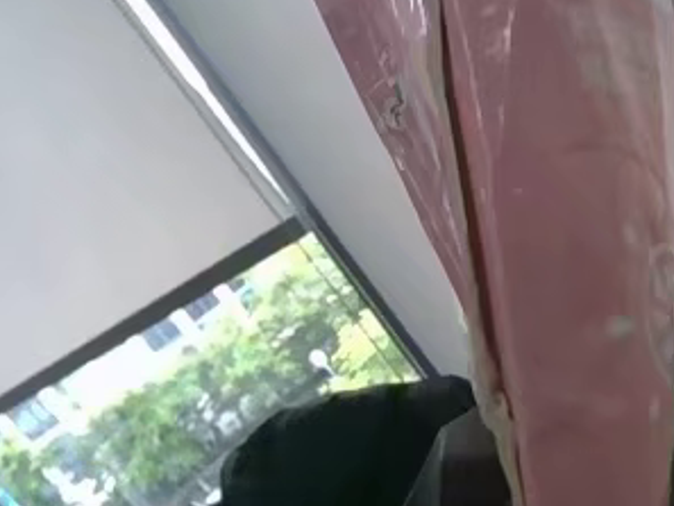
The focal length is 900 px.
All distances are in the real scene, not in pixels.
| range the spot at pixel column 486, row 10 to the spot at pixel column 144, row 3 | 41 in |
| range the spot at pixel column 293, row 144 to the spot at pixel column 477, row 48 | 39 in |
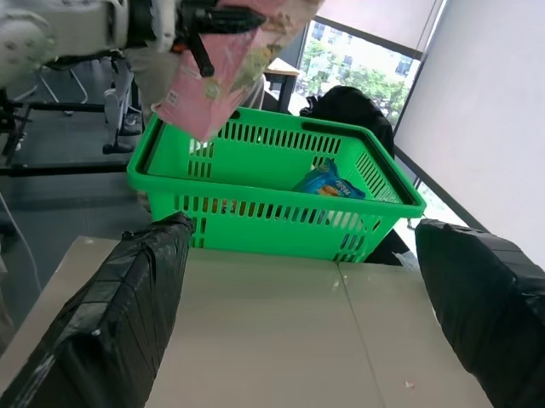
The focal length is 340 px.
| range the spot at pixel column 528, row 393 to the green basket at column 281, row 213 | 16 in |
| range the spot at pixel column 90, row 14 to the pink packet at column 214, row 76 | 5 in |
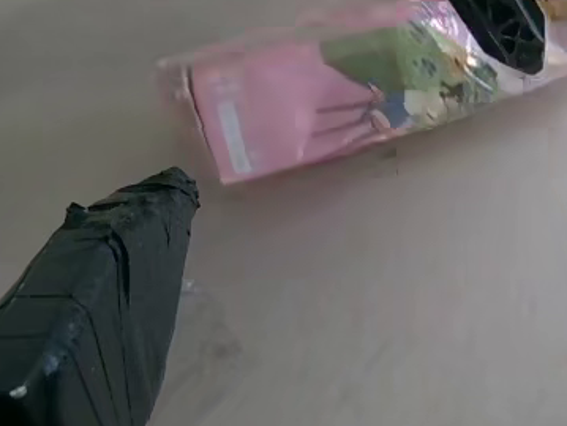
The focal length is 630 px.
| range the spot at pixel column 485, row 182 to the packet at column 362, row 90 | 3 in |
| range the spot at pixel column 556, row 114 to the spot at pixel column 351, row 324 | 6 in |
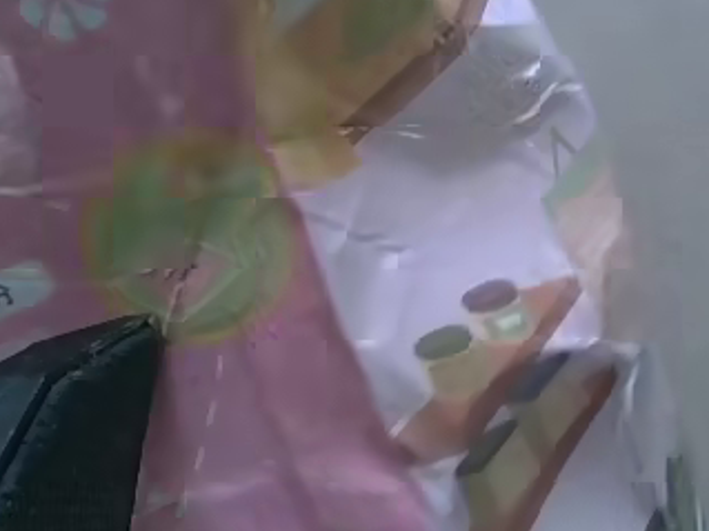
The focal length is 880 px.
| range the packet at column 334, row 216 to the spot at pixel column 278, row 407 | 1 in |
